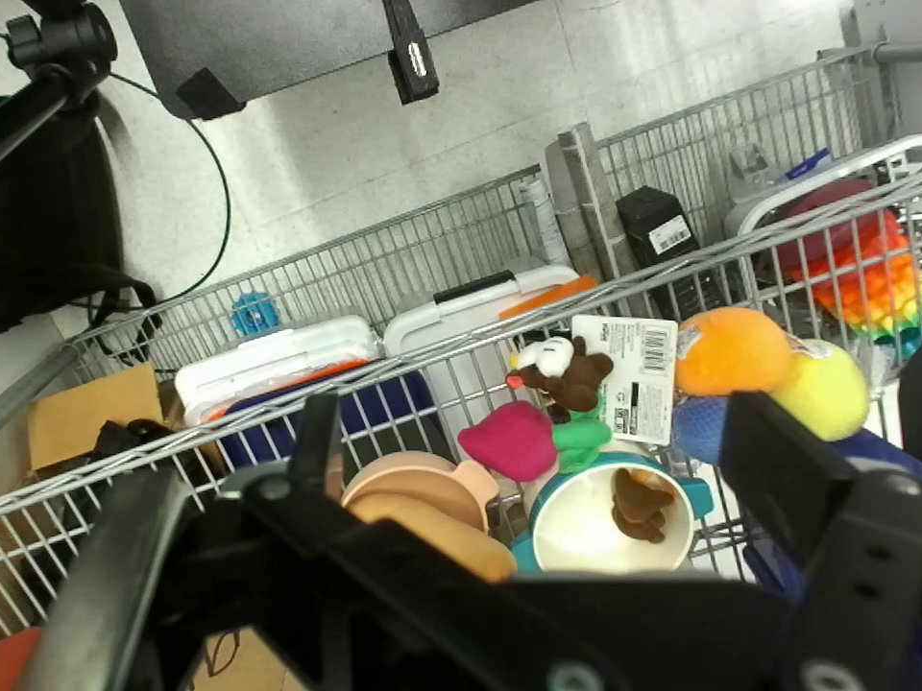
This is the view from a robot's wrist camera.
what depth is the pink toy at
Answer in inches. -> 21.5
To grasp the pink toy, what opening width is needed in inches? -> 2.5
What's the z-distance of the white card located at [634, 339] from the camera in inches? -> 20.8
